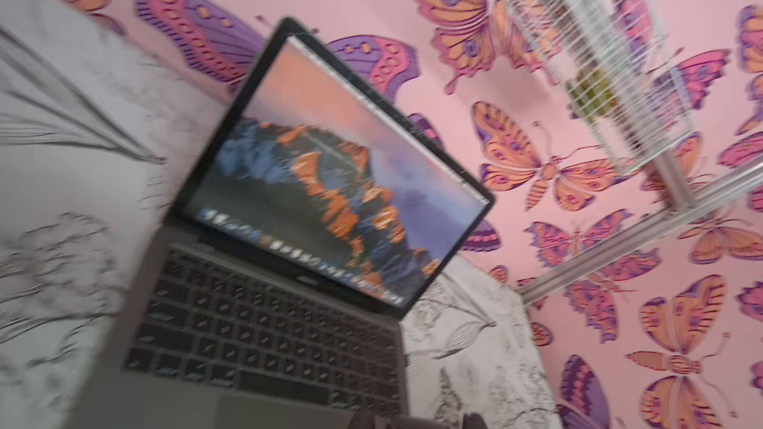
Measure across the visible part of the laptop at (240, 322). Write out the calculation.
Actual size ≈ 29.8 cm
Endpoints: (136, 273), (406, 401)
Size in the image = √((406 − 136)² + (401 − 273)²) = 299 px
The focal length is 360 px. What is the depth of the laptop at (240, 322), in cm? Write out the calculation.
Depth = focal length × actual size ÷ size in the image = 360 × 29.8 ÷ 299 = 35.9 cm
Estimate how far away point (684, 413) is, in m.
0.64
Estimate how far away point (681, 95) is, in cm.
58.3
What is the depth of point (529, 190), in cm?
69.8
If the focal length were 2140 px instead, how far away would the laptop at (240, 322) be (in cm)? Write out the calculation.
Depth = focal length × actual size ÷ size in the image = 2140 × 29.8 ÷ 299 = 213.3 cm
